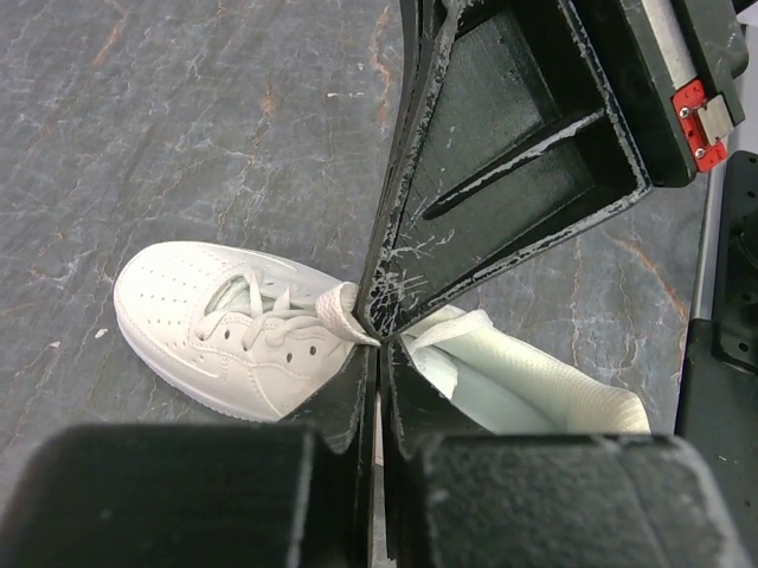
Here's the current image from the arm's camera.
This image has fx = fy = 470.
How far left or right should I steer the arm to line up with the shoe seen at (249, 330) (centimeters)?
6.0 to the left
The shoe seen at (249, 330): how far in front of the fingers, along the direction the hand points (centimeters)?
3.8
